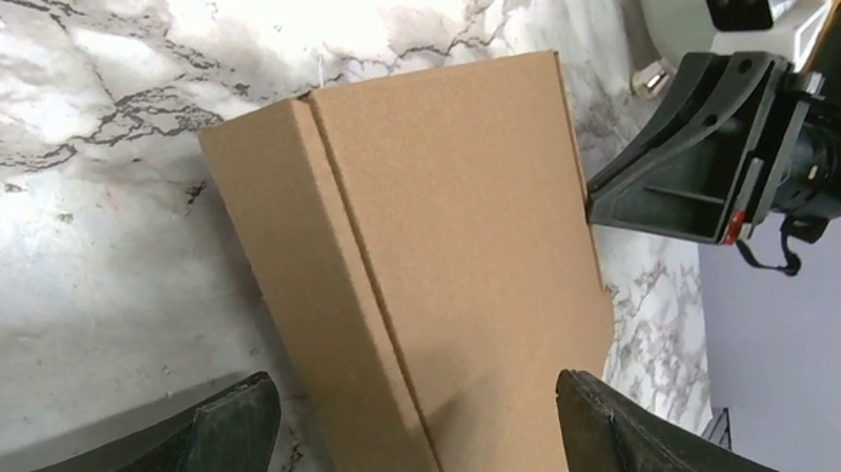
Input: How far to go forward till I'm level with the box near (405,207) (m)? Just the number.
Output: 0.027
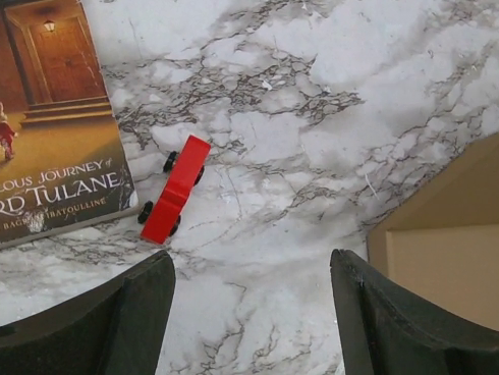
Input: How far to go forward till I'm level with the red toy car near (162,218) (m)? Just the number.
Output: 0.070
